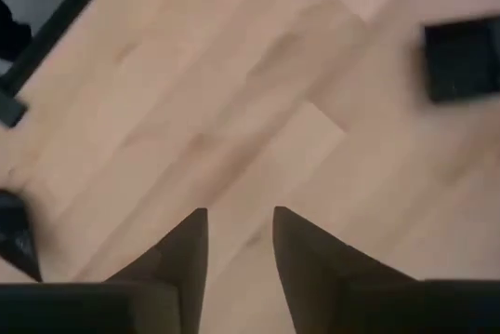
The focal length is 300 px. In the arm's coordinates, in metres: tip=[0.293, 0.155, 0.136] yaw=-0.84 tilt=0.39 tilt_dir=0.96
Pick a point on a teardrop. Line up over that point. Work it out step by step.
Teardrop: at (7, 227)
Spot straight below the gripper: (242, 194)
Gap right in the image: about -0.200 m
Gap up in the image: about -0.030 m
Image right, in the arm's axes = (cos(yaw), sin(yaw)) = (cos(-0.84), sin(-0.84)) = (0.667, -0.745)
Image up, in the arm's axes = (-sin(yaw), cos(yaw)) = (0.745, 0.667)
Move = gap right * image right + gap up * image up = -0.200 * (0.667, -0.745) + (-0.030) * (0.745, 0.667) = (-0.156, 0.129) m
Target = tip + move = (0.293, 0.155) + (-0.156, 0.129) = (0.137, 0.284) m
Length of the move = sqrt((-0.156)^2 + 0.129^2) = 0.202 m
Already lined up (within 0.02 m)? 0.202 >= 0.02, so no
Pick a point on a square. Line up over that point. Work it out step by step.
Square: at (465, 60)
Spot straight below the gripper: (242, 194)
Gap right in the image: about 0.173 m
Gap up in the image: about 0.106 m
Image right, in the arm's axes = (cos(yaw), sin(yaw)) = (cos(-0.84), sin(-0.84)) = (0.667, -0.745)
Image up, in the arm's axes = (-sin(yaw), cos(yaw)) = (0.745, 0.667)
Move = gap right * image right + gap up * image up = 0.173 * (0.667, -0.745) + 0.106 * (0.745, 0.667) = (0.194, -0.058) m
Target = tip + move = (0.293, 0.155) + (0.194, -0.058) = (0.487, 0.097) m
Length of the move = sqrt(0.194^2 + (-0.058)^2) = 0.202 m
Already lined up (within 0.02 m)? 0.202 >= 0.02, so no
